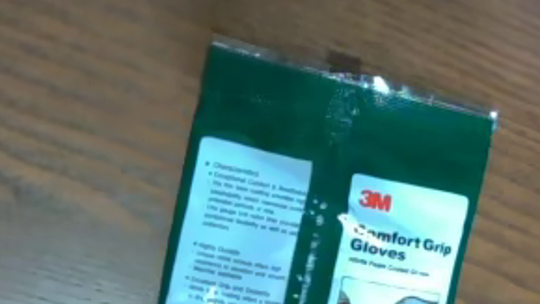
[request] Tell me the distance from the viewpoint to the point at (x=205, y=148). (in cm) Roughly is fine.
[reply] Approximately 27 centimetres.
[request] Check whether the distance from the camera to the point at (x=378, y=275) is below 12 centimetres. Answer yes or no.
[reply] No
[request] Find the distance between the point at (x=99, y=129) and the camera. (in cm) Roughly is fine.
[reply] That's 27 centimetres.
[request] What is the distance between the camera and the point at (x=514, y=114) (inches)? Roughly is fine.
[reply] That's 12 inches.
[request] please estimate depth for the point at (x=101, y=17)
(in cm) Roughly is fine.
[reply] The camera is 27 centimetres from the point at (x=101, y=17).
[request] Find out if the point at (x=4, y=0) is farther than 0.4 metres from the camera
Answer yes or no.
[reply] No
